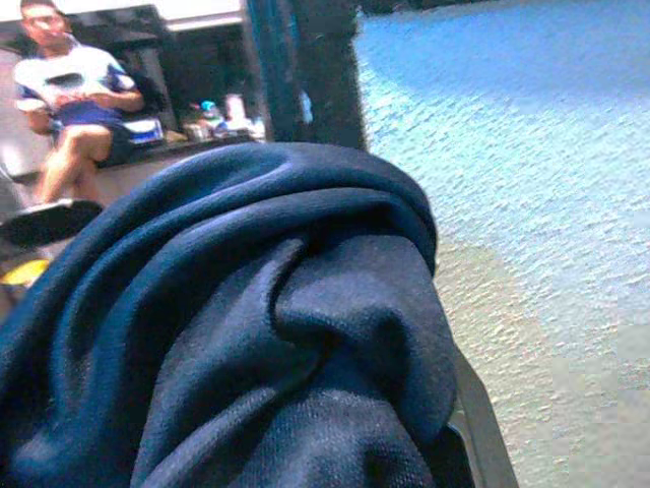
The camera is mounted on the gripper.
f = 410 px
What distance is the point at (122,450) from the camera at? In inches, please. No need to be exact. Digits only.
3

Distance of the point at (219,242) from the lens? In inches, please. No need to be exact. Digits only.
3

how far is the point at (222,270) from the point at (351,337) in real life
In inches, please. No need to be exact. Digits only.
1

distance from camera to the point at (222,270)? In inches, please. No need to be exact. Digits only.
3

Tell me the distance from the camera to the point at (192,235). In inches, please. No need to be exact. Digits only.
3

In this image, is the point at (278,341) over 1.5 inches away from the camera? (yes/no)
yes

